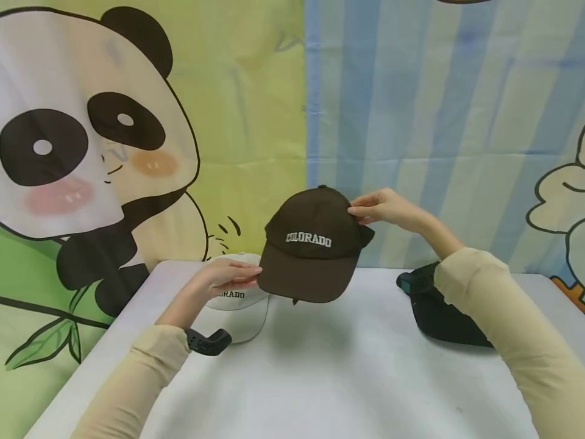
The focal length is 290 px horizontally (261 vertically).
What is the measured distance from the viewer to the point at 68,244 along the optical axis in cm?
55.1

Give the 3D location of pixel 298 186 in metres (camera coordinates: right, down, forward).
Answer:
(0.014, -0.080, 0.623)

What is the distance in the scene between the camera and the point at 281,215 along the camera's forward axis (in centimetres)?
52.3

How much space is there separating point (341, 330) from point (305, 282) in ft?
0.69

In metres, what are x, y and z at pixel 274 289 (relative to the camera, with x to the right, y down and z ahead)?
(-0.027, 0.118, 0.436)

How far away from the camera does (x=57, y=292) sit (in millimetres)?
533

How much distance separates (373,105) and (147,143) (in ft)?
1.52

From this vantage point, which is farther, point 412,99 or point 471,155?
point 471,155

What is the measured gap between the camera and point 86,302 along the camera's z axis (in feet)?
1.93

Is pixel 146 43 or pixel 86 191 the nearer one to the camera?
pixel 146 43

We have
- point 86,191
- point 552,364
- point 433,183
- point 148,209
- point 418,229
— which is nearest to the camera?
point 552,364

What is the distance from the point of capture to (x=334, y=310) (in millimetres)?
611

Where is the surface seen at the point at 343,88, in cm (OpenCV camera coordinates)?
(8.9, -25.6, 50.3)

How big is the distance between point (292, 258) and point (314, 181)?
233 millimetres

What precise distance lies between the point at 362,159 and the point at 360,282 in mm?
316

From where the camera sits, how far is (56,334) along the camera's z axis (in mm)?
513

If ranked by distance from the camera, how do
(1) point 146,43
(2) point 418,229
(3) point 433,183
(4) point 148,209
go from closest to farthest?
1. (2) point 418,229
2. (1) point 146,43
3. (3) point 433,183
4. (4) point 148,209

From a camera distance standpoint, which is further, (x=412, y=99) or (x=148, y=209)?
(x=148, y=209)

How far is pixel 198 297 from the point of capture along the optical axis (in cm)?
39.0

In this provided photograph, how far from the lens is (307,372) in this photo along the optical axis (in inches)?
19.64

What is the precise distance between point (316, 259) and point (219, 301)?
26.5 cm

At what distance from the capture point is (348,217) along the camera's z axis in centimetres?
46.0

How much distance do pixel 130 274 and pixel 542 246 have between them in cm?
96.6
